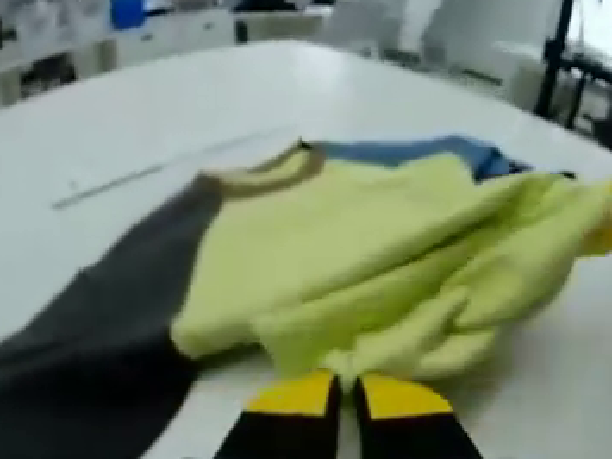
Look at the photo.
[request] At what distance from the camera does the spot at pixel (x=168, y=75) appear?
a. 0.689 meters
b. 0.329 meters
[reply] a
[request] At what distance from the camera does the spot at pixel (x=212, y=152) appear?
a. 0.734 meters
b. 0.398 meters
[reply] b
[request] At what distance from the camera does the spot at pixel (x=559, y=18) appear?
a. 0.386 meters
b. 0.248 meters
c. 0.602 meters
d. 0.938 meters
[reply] c
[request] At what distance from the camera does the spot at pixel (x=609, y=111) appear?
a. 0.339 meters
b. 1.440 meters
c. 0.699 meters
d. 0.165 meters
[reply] b
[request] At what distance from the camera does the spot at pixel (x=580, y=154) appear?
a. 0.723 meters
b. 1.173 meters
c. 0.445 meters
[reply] c
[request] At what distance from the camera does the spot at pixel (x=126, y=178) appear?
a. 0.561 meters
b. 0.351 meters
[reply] b
